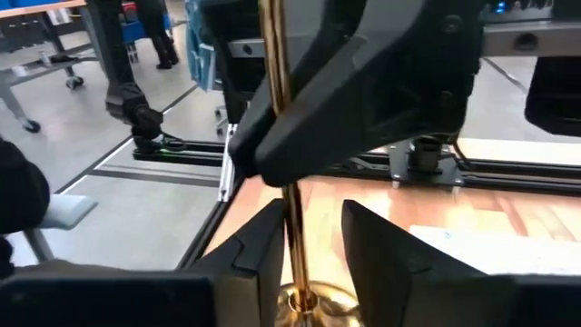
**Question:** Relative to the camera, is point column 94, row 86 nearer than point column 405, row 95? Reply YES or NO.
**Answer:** NO

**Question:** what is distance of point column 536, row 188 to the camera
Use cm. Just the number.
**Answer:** 52.1

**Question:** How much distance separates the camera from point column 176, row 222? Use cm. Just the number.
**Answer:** 165.1

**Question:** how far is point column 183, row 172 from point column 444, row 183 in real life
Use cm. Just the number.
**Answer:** 183.6

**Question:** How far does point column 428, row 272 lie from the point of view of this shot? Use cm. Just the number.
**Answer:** 5.8

